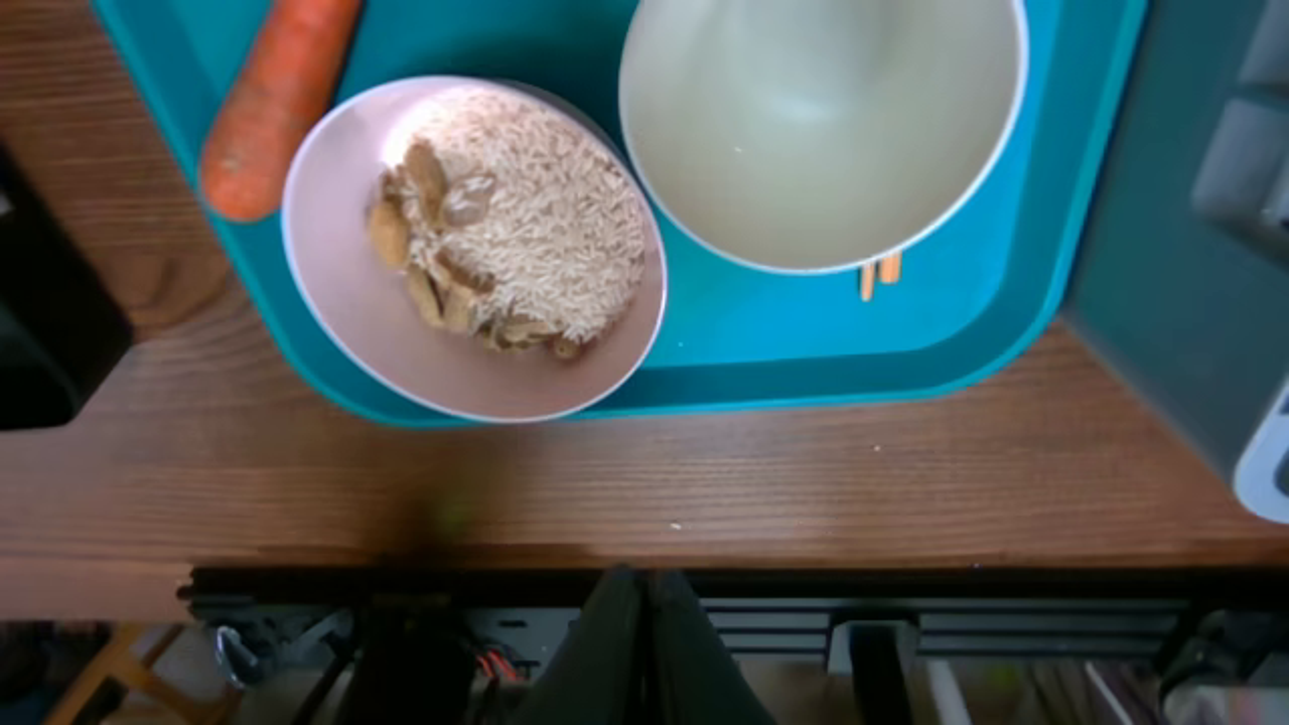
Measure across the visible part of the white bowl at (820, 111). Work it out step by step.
Real size ~ 7.6 cm
Opposite edges: (625, 136), (1008, 136)
Apparent size = 1008 - 625 = 383 px
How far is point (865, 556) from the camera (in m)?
0.344
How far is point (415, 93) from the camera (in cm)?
19.5
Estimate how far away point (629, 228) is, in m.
0.219
